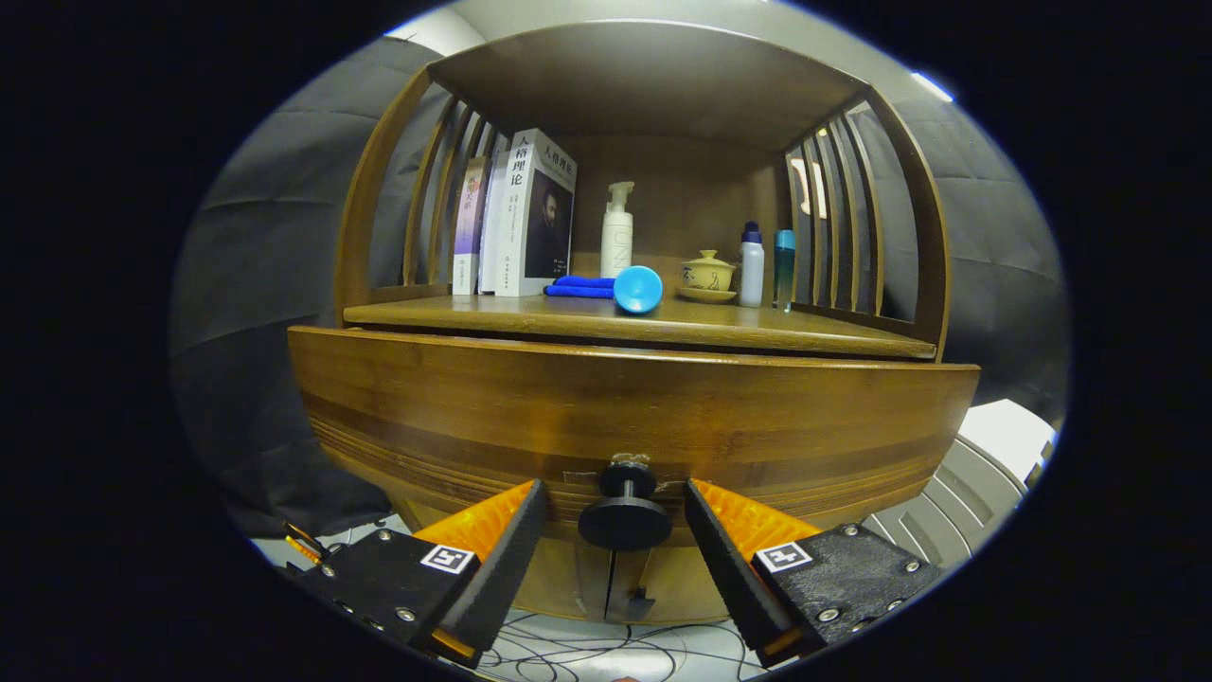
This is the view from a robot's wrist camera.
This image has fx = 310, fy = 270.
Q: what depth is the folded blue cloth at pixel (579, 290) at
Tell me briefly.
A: About 37.1 cm from the camera.
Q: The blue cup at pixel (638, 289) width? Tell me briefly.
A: Just about 3.1 cm.
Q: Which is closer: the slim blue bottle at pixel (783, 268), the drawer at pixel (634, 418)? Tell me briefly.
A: the drawer
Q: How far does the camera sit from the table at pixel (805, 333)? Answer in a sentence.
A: It's 17.8 cm away.
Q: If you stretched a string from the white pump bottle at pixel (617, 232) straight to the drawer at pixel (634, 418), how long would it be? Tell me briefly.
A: Around 35.2 cm, point to point.
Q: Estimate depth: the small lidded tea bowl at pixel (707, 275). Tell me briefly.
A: Roughly 38.7 cm from the viewpoint.
